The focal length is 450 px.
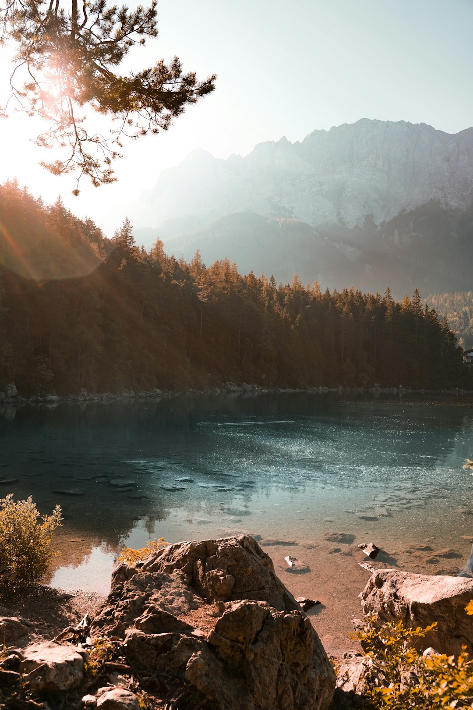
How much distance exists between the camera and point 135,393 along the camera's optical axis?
234ft

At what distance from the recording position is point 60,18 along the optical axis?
8.20 m

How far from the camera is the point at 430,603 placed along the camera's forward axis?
20.8 feet

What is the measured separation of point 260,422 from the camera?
4597cm

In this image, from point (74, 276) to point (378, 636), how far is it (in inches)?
2451

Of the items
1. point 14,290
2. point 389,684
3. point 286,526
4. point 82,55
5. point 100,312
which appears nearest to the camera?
point 389,684

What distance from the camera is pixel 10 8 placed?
8391mm

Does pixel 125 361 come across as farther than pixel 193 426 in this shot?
Yes

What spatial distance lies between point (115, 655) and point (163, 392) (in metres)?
75.4

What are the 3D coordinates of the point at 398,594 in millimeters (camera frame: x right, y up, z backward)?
(2558, -3784, -7039)

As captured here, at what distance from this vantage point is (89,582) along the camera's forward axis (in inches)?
392

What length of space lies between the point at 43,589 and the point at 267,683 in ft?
19.5

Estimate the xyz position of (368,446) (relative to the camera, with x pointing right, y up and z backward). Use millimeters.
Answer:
(10096, -7039, -34156)

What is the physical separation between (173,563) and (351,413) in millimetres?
55805

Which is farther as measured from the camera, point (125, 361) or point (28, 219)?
point (125, 361)

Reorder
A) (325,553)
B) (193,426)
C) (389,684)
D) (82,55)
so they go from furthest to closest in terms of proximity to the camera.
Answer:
(193,426) → (325,553) → (82,55) → (389,684)

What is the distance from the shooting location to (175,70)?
359 inches

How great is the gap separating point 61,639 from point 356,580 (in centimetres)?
857

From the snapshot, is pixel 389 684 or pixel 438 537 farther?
pixel 438 537

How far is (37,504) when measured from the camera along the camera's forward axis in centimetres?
1593

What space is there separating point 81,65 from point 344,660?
11152 millimetres

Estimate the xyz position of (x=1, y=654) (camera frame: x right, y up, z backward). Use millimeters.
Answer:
(-2043, -2601, -3863)

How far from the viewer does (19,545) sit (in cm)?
849
